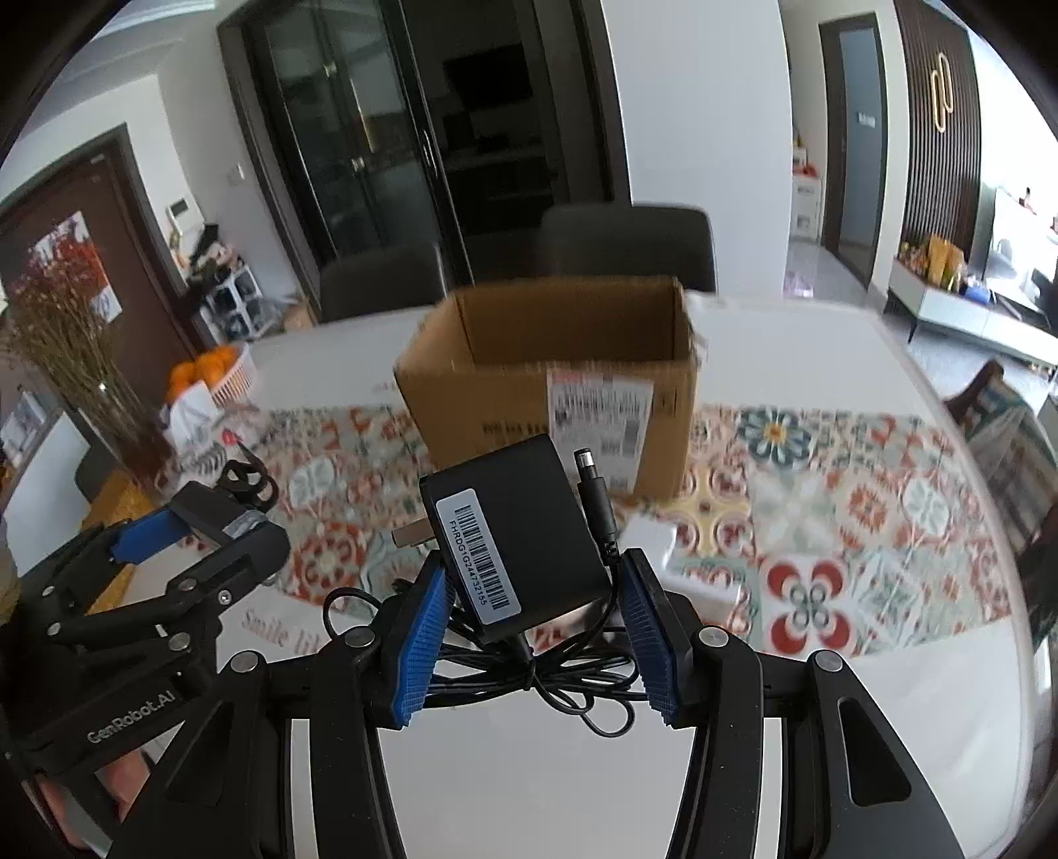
Measured across, the power adapter comes to 40 mm.
From the camera's viewpoint, the farther of the brown cardboard box at pixel <483, 410> and the power adapter is the brown cardboard box.
